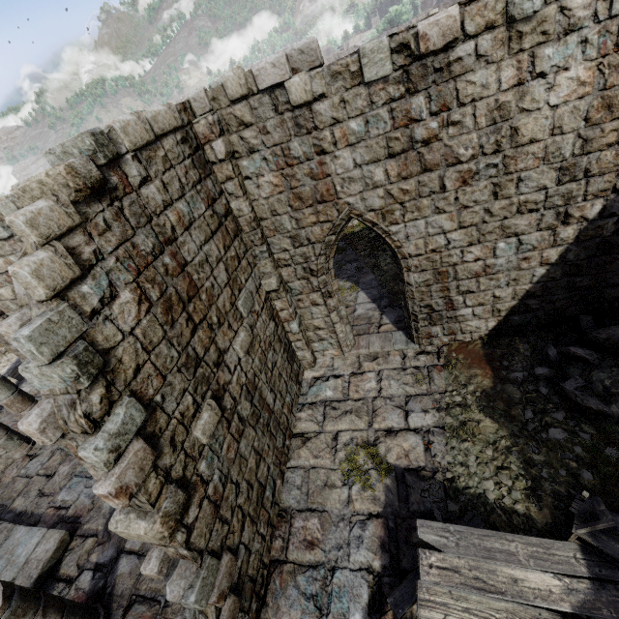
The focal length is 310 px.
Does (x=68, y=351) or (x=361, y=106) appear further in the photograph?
(x=361, y=106)

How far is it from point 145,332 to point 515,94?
6424mm

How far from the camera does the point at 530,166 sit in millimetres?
5266

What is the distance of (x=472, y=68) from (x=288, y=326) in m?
6.14

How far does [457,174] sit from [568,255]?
9.49 feet

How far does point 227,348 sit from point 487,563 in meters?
5.00

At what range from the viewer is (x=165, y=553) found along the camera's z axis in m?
4.28

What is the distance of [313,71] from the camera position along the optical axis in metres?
4.97

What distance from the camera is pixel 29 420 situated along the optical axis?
10.4 ft

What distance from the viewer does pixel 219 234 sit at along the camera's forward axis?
5832 mm

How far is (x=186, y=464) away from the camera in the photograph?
4340mm

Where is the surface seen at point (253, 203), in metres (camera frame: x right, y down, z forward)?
(-1.17, -2.23, 6.52)

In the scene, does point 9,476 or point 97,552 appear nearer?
point 97,552

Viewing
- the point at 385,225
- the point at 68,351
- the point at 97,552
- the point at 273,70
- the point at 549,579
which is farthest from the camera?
the point at 97,552

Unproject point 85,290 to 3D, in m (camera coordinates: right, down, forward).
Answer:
(-2.46, -0.21, 3.40)

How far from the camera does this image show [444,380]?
24.2 feet

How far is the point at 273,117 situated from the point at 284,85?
1.73 ft

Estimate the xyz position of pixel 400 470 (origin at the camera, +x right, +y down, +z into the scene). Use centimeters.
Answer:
(183, 322, 618)

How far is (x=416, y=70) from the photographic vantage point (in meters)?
4.76

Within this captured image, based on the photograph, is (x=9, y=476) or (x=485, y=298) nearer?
(x=485, y=298)

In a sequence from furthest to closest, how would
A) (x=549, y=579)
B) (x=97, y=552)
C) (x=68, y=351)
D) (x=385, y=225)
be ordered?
1. (x=97, y=552)
2. (x=385, y=225)
3. (x=549, y=579)
4. (x=68, y=351)

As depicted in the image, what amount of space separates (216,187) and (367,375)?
574cm

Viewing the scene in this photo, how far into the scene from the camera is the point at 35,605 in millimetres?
4930
